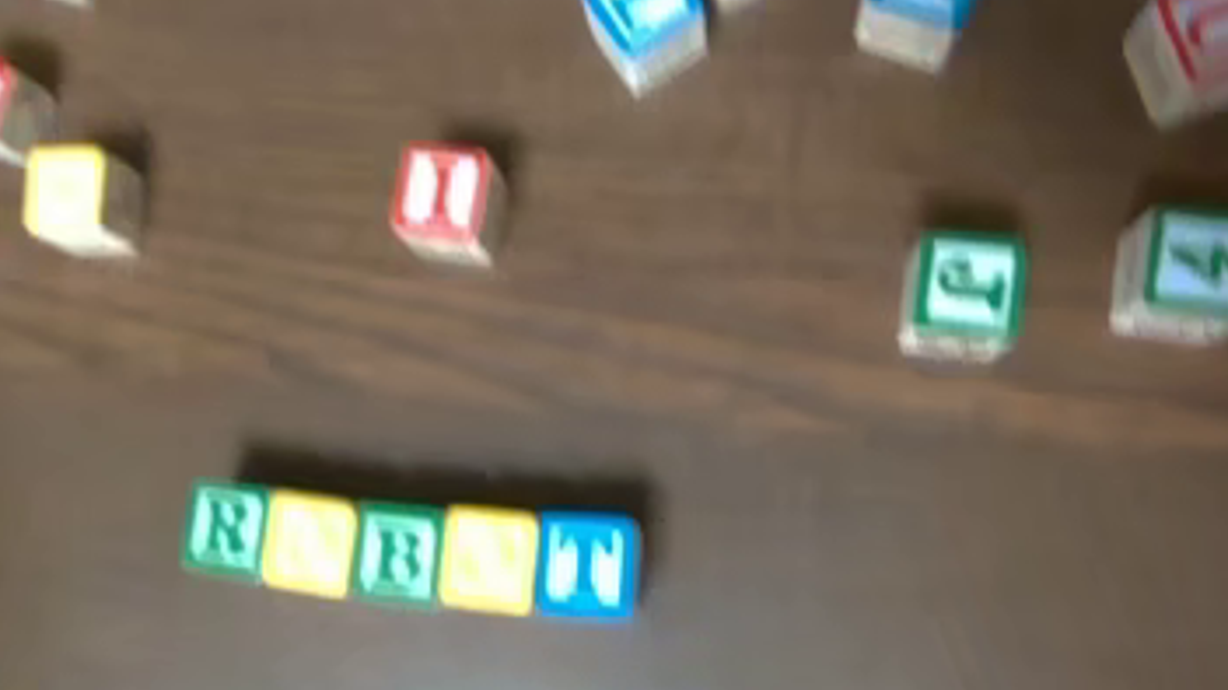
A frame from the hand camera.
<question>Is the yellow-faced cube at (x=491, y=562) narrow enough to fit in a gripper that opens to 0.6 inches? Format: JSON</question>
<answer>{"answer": false}</answer>
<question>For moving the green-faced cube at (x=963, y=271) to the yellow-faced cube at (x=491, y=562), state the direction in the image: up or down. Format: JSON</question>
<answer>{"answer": "down"}</answer>
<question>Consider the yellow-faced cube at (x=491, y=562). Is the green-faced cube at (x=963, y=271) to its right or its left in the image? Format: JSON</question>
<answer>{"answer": "right"}</answer>
